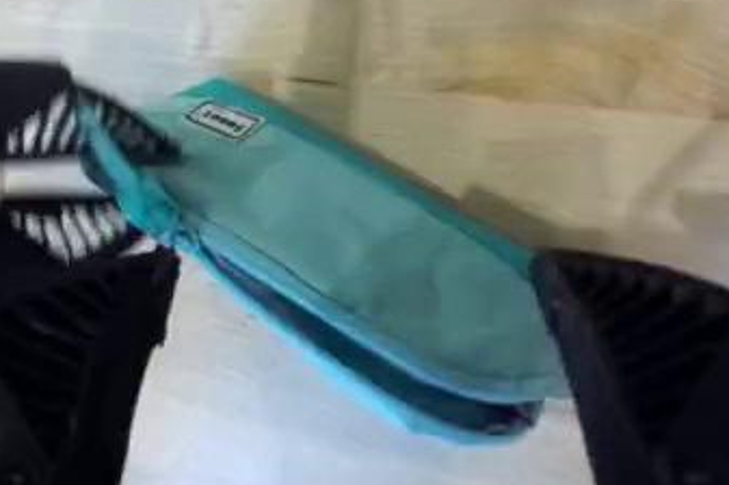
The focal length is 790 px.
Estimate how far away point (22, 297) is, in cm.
15.7
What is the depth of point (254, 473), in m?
0.421
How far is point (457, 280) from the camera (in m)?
0.312
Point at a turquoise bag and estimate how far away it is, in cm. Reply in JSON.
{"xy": [392, 286], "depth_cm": 30.2}
